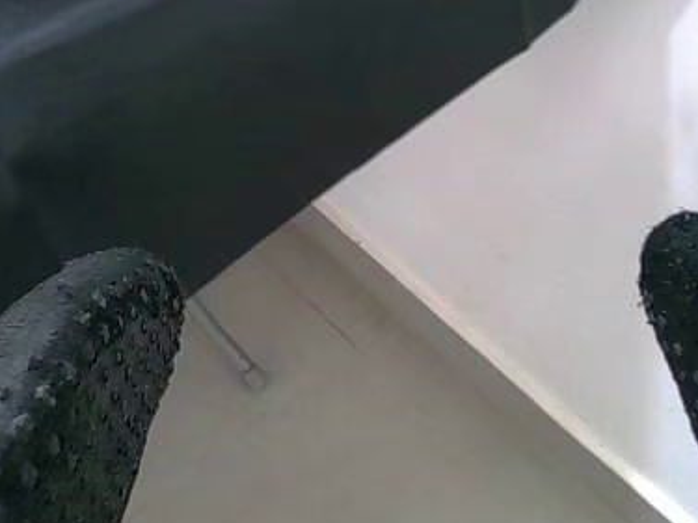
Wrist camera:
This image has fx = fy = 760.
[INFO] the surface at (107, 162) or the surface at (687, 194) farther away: the surface at (687, 194)
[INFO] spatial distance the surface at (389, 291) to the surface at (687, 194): 0.446 m
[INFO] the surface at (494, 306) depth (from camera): 0.832 m
